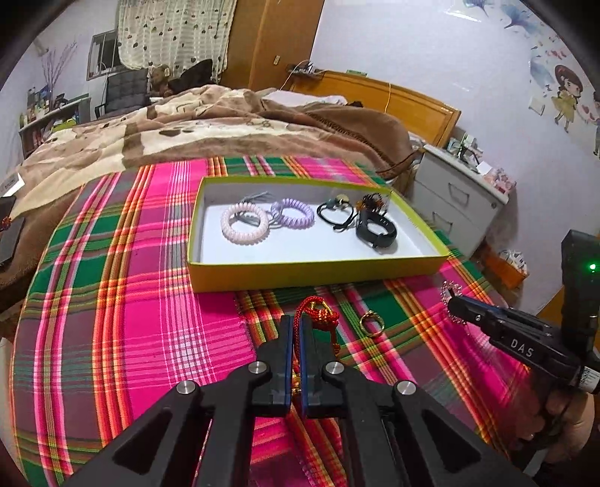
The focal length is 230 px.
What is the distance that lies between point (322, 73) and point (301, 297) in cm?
198.8

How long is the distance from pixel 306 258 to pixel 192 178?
0.23 meters

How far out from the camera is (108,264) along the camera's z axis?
17.0 centimetres

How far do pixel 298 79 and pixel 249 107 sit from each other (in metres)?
1.00

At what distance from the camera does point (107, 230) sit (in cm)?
19.9

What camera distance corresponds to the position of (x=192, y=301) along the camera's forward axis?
16.9 centimetres

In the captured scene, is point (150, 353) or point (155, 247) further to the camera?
point (155, 247)

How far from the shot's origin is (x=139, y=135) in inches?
21.91

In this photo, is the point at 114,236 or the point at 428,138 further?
the point at 428,138

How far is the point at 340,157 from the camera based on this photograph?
676 millimetres

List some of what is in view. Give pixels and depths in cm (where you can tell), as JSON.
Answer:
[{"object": "black watch band", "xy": [376, 229]}, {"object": "red cord", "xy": [323, 319]}, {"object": "shallow box", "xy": [319, 272], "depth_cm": 19.1}, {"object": "gold ring", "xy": [371, 323]}, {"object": "pink coil tie", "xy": [245, 224]}, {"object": "brown blanket", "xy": [188, 124]}]

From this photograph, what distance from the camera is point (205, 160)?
1.190ft

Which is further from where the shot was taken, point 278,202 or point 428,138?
point 428,138

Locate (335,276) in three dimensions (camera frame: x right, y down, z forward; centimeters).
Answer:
(3.4, 1.3, 20.2)

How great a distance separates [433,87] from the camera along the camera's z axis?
2.935 ft

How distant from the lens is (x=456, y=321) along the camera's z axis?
0.21m

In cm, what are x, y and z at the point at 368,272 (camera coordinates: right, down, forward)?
(6.7, 1.0, 21.1)

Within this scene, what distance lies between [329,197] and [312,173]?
10.9cm
